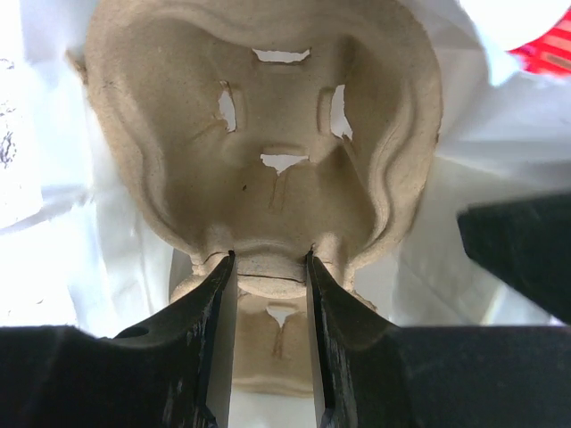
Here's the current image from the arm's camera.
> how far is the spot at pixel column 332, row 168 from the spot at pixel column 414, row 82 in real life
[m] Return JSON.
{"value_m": 0.070}
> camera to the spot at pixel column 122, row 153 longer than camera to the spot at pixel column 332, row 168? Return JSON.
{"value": false}
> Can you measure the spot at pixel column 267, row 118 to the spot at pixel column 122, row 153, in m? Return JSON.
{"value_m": 0.071}
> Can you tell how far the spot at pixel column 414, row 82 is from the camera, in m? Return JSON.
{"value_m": 0.109}
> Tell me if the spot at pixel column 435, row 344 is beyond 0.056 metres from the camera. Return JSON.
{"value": false}
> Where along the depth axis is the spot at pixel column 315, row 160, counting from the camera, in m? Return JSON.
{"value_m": 0.180}
